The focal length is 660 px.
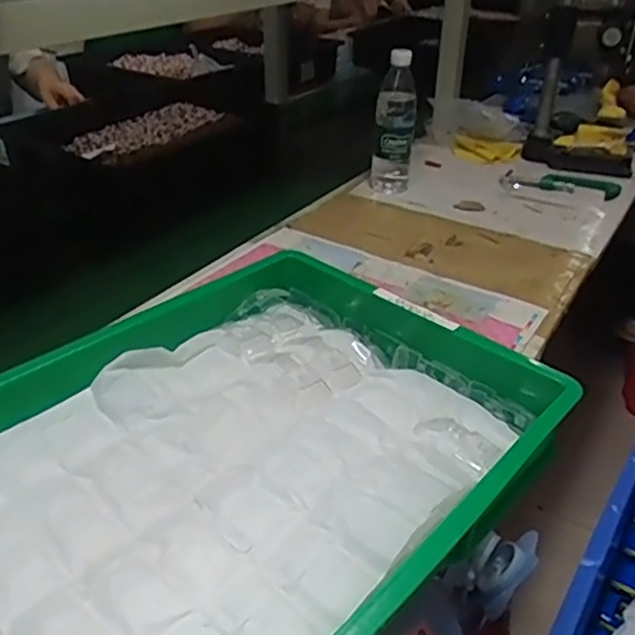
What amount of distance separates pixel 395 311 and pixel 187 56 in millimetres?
1222

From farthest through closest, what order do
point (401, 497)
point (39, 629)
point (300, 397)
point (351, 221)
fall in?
point (351, 221)
point (300, 397)
point (401, 497)
point (39, 629)

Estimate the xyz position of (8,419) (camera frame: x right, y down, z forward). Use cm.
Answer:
(-27.7, 9.1, 58.8)

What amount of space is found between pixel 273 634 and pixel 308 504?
9.6 cm

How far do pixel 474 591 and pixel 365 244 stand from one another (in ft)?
1.65

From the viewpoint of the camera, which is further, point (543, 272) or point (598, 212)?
point (598, 212)

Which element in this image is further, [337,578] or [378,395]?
[378,395]

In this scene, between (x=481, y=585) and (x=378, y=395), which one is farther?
(x=481, y=585)

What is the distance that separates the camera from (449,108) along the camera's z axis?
1.30m

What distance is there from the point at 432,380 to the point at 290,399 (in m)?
0.14

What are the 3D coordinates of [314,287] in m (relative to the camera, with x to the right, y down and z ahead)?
(-0.003, -0.033, 0.724)

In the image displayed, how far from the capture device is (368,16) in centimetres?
244.9

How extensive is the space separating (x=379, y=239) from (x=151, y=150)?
1.528 ft

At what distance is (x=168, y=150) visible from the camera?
1201 mm

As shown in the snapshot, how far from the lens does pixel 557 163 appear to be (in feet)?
4.04

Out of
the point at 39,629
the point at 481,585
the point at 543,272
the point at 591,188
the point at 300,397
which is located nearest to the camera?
the point at 39,629

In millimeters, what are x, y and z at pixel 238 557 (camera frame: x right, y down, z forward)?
(-54, 163, 445)

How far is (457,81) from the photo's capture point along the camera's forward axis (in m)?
1.27

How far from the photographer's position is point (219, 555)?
44.6cm

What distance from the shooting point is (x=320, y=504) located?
1.538 ft

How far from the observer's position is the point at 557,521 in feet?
4.84

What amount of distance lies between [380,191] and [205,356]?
593 millimetres

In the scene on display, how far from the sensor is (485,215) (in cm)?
102.8
